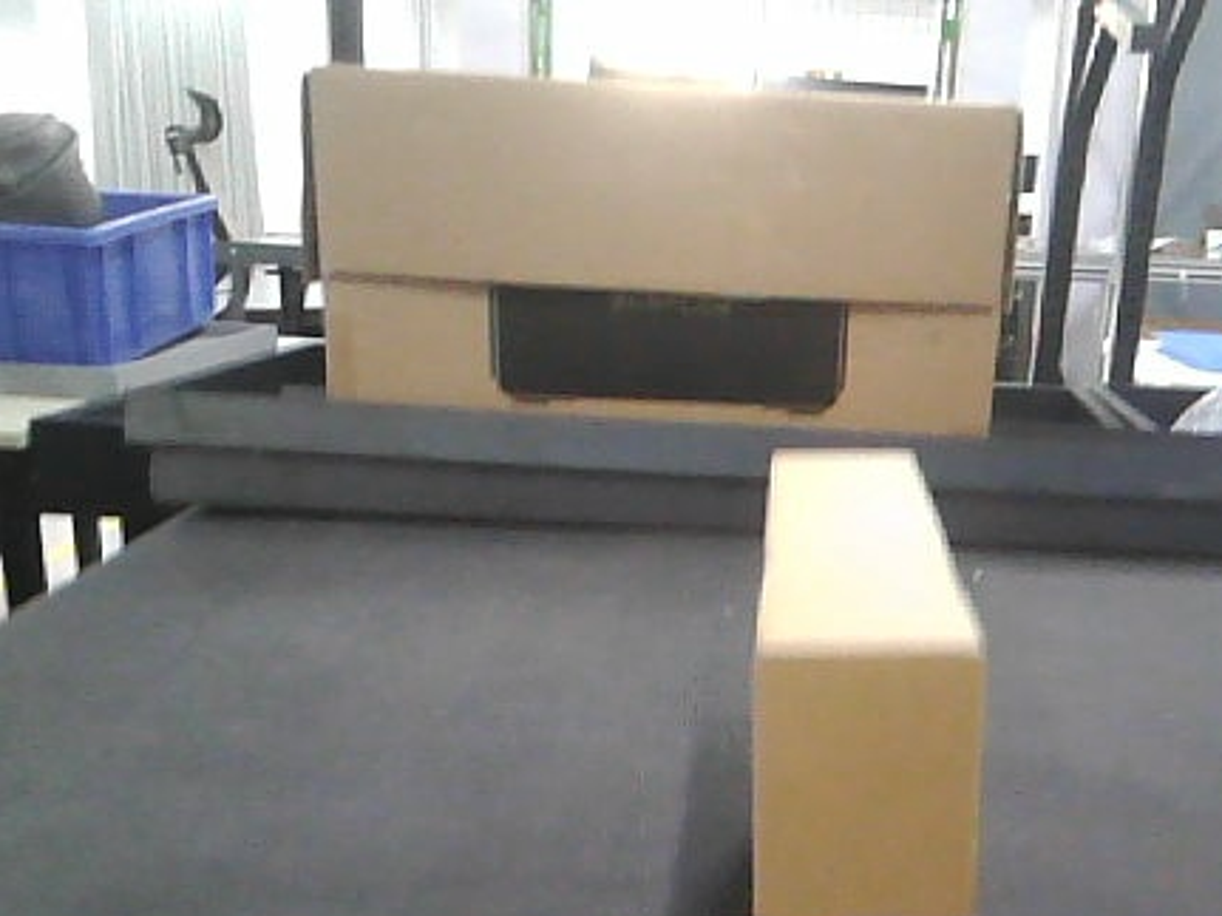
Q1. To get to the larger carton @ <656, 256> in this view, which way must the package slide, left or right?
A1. left

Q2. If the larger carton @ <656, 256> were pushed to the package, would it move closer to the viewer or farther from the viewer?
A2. closer

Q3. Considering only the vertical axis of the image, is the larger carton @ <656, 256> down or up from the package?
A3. up

